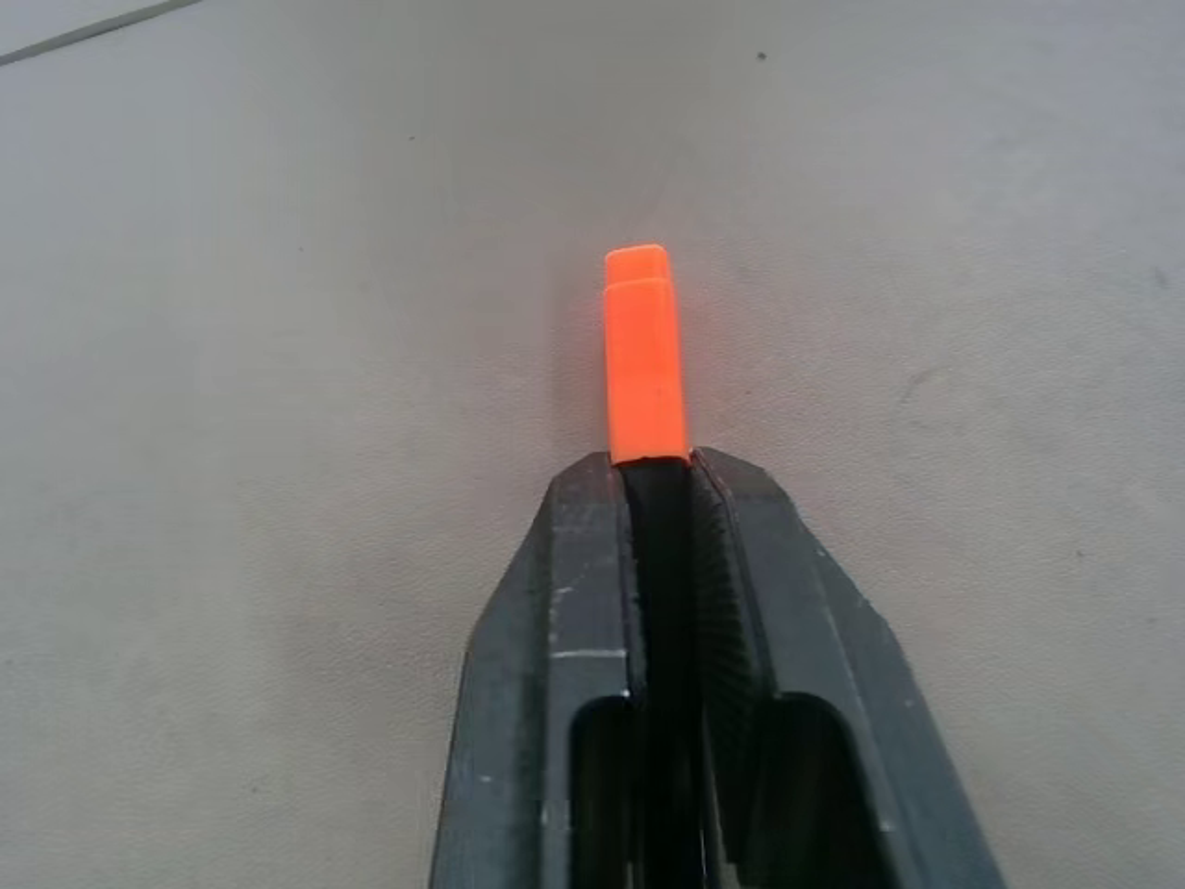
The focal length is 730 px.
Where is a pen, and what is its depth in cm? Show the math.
Pixel: (647, 380)
Edges: (605, 356), (681, 350)
Size in the image = √((681 - 605)² + (356 - 350)²) = 76 px
Physical size ≈ 1.0 cm
Depth = focal length × physical size / size in the image = 730 × 1.0 / 76 = 9.6 cm
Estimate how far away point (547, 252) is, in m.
0.12
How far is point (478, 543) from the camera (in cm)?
10.3
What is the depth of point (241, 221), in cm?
13.1
